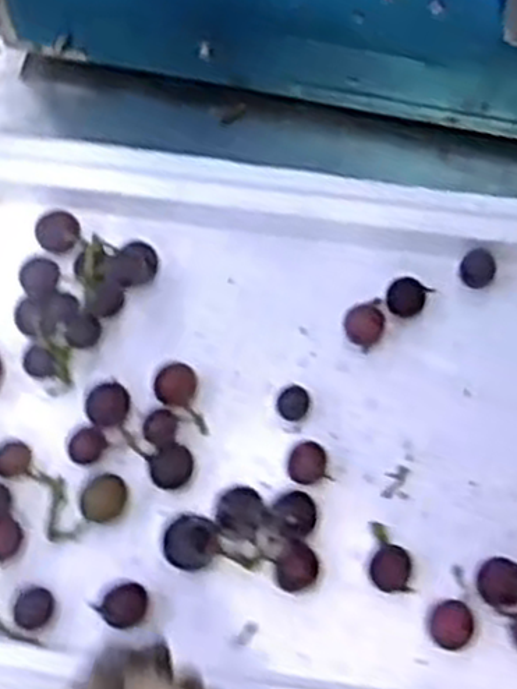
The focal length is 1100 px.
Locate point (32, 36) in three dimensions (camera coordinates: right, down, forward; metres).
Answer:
(-0.140, -0.191, 0.676)

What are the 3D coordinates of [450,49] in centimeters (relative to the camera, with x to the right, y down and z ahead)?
(10.4, -16.0, 59.9)

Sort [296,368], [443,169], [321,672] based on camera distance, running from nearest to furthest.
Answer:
[321,672] < [296,368] < [443,169]

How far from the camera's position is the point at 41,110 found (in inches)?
28.28

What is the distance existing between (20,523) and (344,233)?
24.4cm

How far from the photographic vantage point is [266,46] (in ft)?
2.100

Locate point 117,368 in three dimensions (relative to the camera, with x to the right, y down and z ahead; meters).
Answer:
(-0.081, 0.014, 0.632)

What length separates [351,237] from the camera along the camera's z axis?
63.8 cm

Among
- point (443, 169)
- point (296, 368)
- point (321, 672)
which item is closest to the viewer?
point (321, 672)

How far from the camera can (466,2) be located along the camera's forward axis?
0.557m

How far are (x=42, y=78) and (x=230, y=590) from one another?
35.1 centimetres

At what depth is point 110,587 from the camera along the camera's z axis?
574 millimetres

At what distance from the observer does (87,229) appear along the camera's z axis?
64.8 centimetres

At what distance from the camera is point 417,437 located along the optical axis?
0.608 m

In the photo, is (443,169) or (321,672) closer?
(321,672)

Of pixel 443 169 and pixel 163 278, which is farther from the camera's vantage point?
pixel 443 169

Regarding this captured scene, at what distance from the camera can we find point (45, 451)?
60.1 cm

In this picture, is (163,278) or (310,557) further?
(163,278)

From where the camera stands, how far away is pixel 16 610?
1.847 ft

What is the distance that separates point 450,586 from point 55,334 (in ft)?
0.823

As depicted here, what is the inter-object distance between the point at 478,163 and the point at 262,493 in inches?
10.36

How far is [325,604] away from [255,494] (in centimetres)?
6.7

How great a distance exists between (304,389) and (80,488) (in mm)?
135
